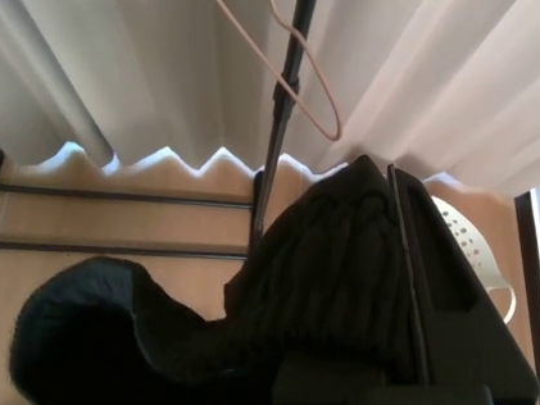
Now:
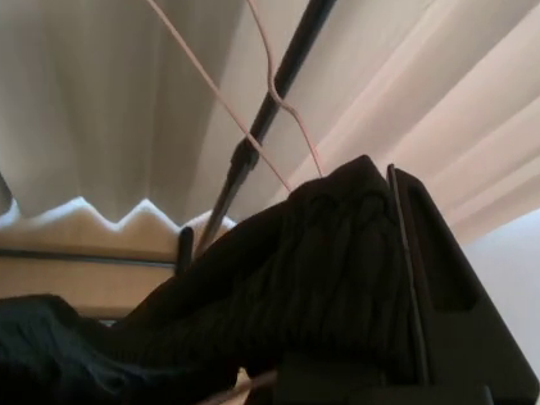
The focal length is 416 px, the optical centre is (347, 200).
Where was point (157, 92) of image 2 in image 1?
[216, 42]
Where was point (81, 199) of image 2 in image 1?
[167, 149]
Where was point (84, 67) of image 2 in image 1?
[147, 22]
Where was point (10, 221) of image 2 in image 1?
[114, 168]
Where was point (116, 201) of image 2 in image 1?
[194, 150]
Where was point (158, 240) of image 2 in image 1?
[235, 183]
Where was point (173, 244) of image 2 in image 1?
[249, 187]
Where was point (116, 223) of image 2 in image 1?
[198, 169]
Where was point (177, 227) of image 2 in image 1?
[251, 172]
